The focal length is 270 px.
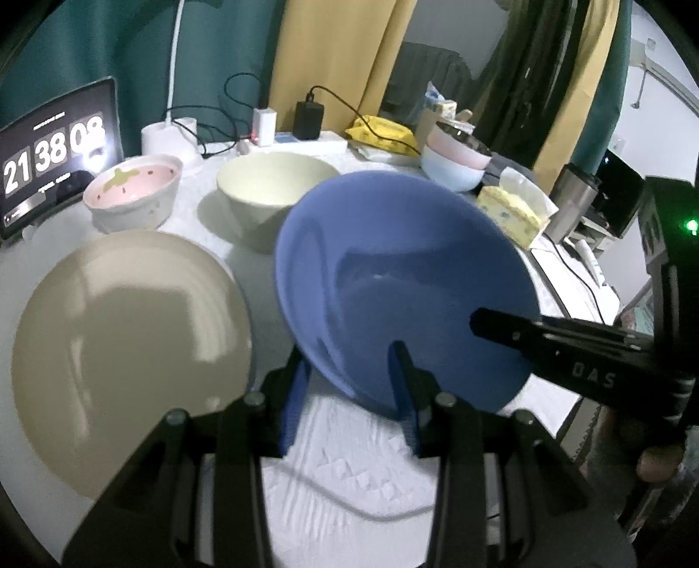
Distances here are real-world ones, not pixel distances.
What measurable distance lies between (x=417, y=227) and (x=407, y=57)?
40.45 inches

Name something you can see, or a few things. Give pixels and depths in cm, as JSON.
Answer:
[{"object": "tan plate", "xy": [127, 350], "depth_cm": 13.9}, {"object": "tilted blue plate", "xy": [393, 280], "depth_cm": 21.7}]

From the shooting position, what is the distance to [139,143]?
310mm

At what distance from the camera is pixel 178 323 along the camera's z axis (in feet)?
0.527

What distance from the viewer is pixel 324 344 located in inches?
6.16

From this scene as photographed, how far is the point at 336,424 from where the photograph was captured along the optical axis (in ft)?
0.504

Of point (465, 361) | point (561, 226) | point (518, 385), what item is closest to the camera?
point (518, 385)

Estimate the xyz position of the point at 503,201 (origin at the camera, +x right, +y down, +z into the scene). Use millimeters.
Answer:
(245, -126, 358)

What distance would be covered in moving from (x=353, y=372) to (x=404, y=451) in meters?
0.066

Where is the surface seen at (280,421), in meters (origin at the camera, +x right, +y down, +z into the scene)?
(-0.021, 0.043, 0.072)

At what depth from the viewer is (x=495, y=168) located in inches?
18.69

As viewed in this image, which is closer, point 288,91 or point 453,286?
point 453,286

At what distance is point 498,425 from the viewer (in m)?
0.069

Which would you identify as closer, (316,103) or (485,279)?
(485,279)

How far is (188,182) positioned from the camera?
0.993ft

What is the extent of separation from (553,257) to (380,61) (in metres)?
0.469

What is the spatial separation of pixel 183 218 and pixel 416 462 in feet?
1.033

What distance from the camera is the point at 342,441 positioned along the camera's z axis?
0.480 feet
